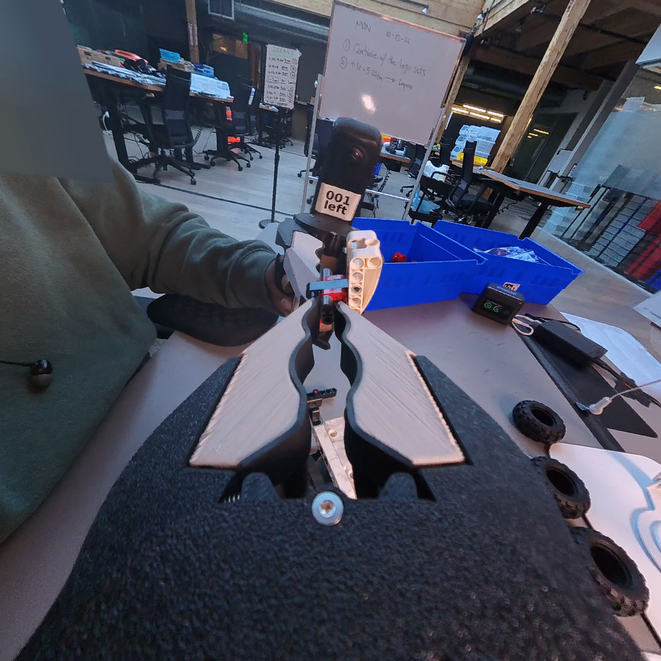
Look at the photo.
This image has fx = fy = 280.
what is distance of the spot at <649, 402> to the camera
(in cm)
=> About 45.4 centimetres.
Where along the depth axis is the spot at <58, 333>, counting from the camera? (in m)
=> 0.239 metres.
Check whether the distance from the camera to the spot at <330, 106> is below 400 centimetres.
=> yes
